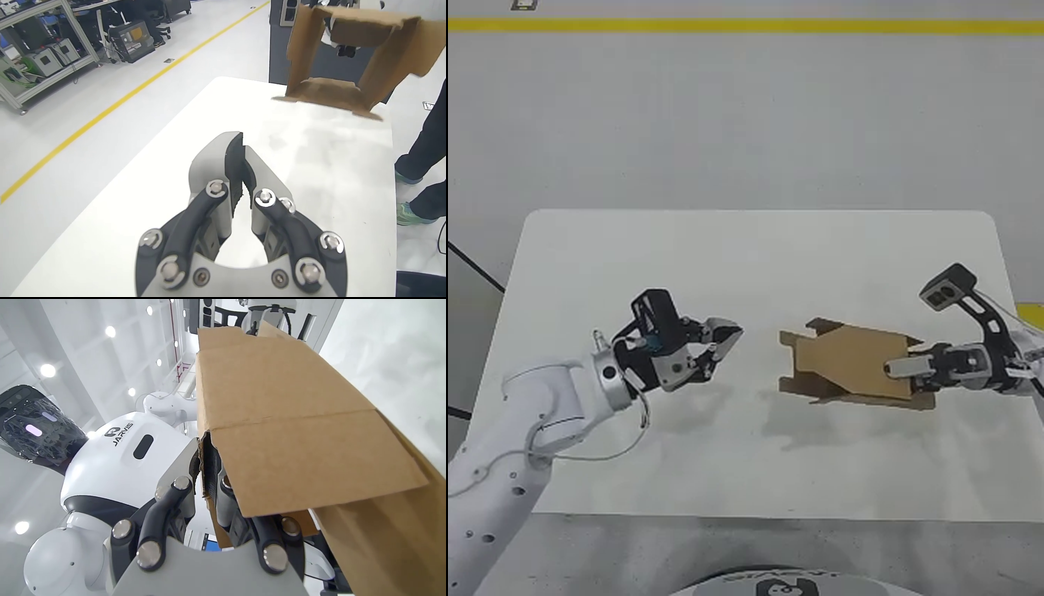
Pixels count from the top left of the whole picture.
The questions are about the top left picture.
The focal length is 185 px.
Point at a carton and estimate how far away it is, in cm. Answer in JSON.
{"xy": [390, 56], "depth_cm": 15.9}
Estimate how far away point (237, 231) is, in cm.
34.5
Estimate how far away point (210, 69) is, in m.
2.187
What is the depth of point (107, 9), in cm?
231.3
